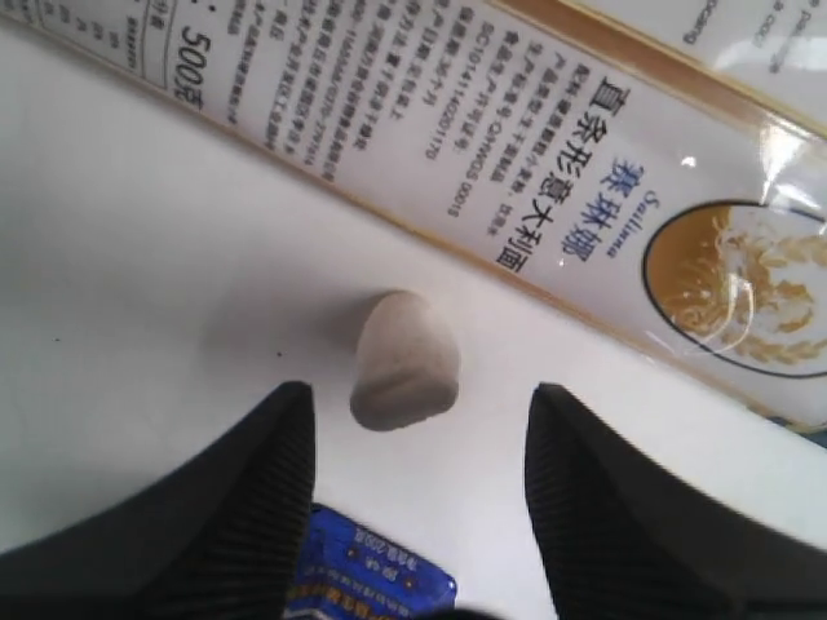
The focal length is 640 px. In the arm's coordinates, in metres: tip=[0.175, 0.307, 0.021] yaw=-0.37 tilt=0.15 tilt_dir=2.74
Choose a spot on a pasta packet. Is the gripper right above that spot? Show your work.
Pasta packet: pixel (517, 169)
Going straight down, the gripper lands at: (437, 378)
Error right in the picture ≈ 0.014 m
Error up in the picture ≈ 0.054 m
Picture right, in the arm's axes = (cos(yaw), sin(yaw)) = (cos(-0.37), sin(-0.37)) = (0.932, -0.362)
Picture up, in the arm's axes = (-sin(yaw), cos(yaw)) = (0.362, 0.932)
Move = error right × picture right + error up × picture up = 0.014 × (0.932, -0.362) + 0.054 × (0.362, 0.932) = (0.033, 0.045) m
Goal = tip + move = (0.175, 0.307) + (0.033, 0.045) = (0.208, 0.352) m
Length of the move = √(0.033² + 0.045²) = 0.056 m
Lined up (within 0.02 m)? 0.056 ≥ 0.02, so no
